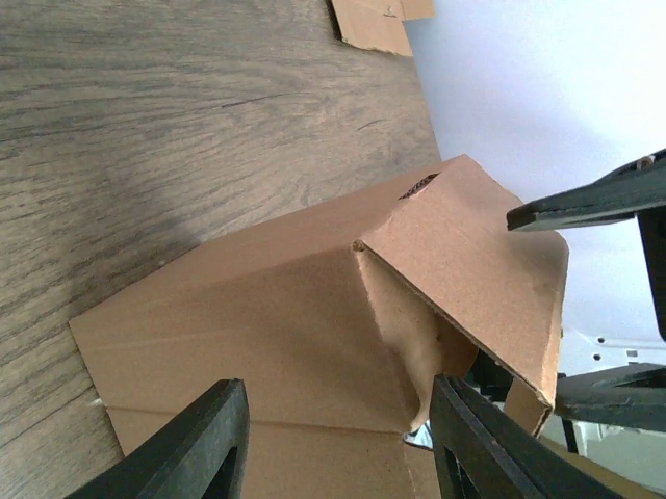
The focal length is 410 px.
<question>Say how far the tool tip is from the paper box @ (336, 304). Give it in metres. Tell me briefly.</question>
<answer>0.023 m away.</answer>
